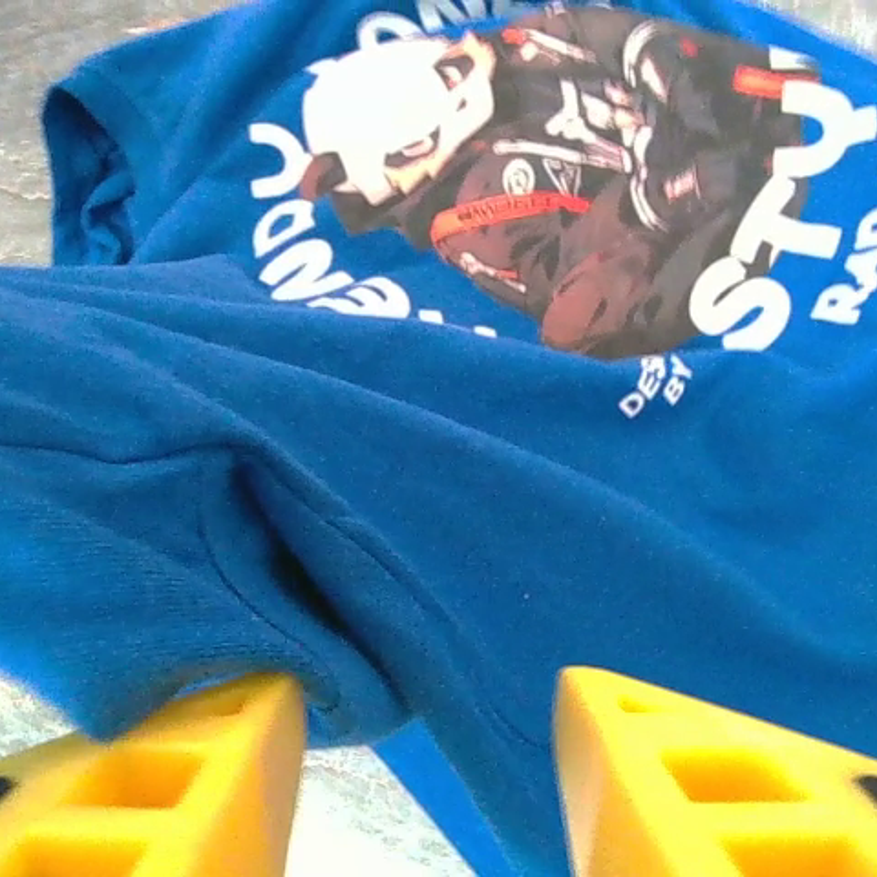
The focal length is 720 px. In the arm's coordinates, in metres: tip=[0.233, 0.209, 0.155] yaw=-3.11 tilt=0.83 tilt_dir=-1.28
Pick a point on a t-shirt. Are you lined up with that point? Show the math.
T-shirt: pixel (463, 357)
Where the gripper would land if lowered straight down: (466, 698)
Error right in the image ≈ -0.011 m
Error up in the image ≈ 0.082 m
Image right, in the arm's axes = (cos(yaw), sin(yaw)) = (cos(-3.11), sin(-3.11)) = (-1.000, -0.032)
Image up, in the arm's axes = (-sin(yaw), cos(yaw)) = (0.032, -1.000)
Move = error right * image right + error up * image up = -0.011 * (-1.000, -0.032) + 0.082 * (0.032, -1.000) = (0.014, -0.082) m
Target = tip + move = (0.233, 0.209) + (0.014, -0.082) = (0.247, 0.127) m
Distance to move = sqrt(0.014^2 + (-0.082)^2) = 0.083 m
Lined up (within 0.02 m)? 0.083 >= 0.02, so no
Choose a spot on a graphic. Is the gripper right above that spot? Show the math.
Graphic: pixel (576, 156)
Where the gripper would land if lowered straight down: (466, 698)
Error right in the image ≈ 0.021 m
Error up in the image ≈ 0.168 m
Image right, in the arm's axes = (cos(yaw), sin(yaw)) = (cos(-3.11), sin(-3.11)) = (-1.000, -0.032)
Image up, in the arm's axes = (-sin(yaw), cos(yaw)) = (0.032, -1.000)
Move = error right * image right + error up * image up = 0.021 * (-1.000, -0.032) + 0.168 * (0.032, -1.000) = (-0.016, -0.169) m
Target = tip + move = (0.233, 0.209) + (-0.016, -0.169) = (0.217, 0.040) m
Distance to move = sqrt((-0.016)^2 + (-0.169)^2) = 0.170 m
Lined up (within 0.02 m)? 0.170 >= 0.02, so no
